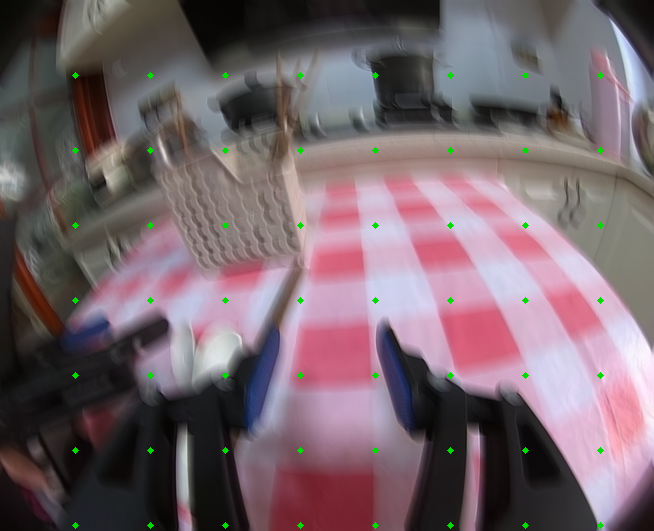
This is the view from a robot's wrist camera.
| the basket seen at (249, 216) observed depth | 25.2 centimeters |
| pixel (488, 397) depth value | 6.9 centimeters |
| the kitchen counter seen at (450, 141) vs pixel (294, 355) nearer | pixel (294, 355) |
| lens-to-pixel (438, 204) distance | 34.9 centimeters |
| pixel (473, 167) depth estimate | 44.3 centimeters |
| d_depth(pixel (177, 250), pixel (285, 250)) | 11.4 centimeters |
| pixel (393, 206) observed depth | 36.8 centimeters |
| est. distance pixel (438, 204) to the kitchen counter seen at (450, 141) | 17.9 centimeters |
